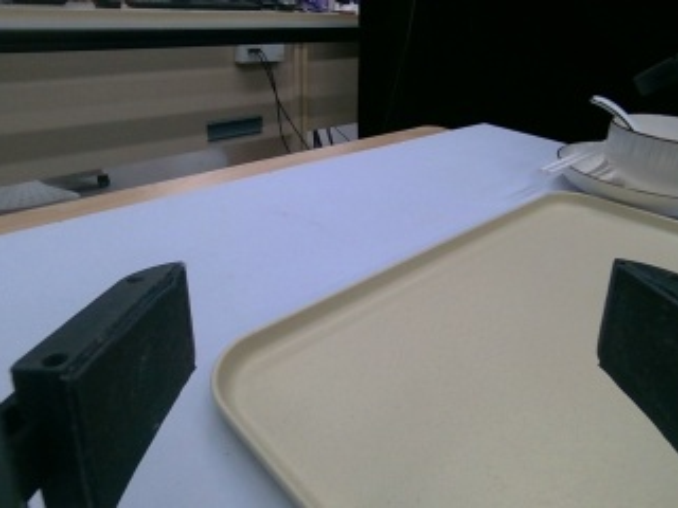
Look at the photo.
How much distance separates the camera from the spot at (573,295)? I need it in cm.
Depth: 29.2cm.
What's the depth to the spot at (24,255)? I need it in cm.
Close to 32.4cm.
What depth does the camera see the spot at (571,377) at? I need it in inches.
Depth: 9.0in.
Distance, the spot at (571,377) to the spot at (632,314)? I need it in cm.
Around 16.4cm.
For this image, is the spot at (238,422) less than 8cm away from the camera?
No
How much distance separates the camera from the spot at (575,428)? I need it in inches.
The depth is 7.9in.
